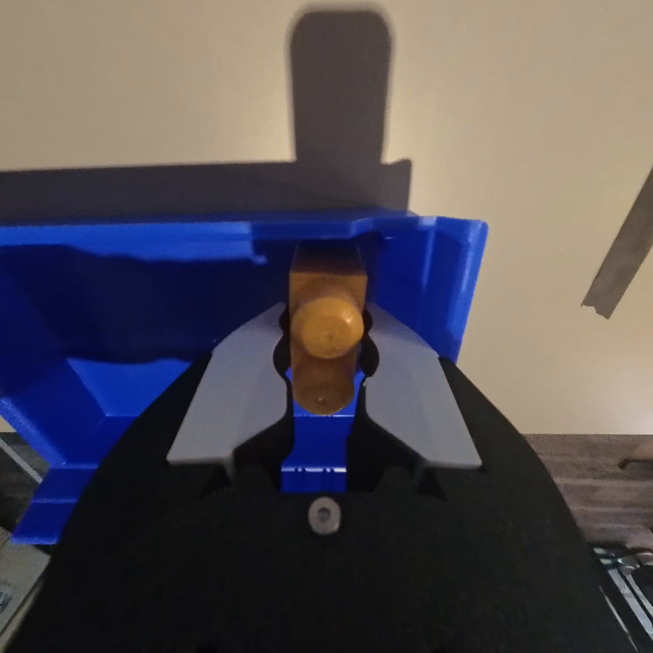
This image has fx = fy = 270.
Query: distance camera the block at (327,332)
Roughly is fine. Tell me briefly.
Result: In this image, the depth of the block at (327,332) is roughly 10 cm.
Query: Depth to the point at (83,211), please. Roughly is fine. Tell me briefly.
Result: Looking through the camera, the point at (83,211) is about 17 cm away.
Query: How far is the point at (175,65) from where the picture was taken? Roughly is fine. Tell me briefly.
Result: Along the camera's viewing axis, the point at (175,65) is 13 cm out.
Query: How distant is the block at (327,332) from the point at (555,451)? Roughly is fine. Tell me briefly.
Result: Straight-line distance, the point at (555,451) to the block at (327,332): 188 cm.
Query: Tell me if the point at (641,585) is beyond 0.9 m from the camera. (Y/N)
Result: Y.
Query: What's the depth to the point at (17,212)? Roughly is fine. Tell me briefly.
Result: The z-distance from the camera to the point at (17,212) is 17 cm.
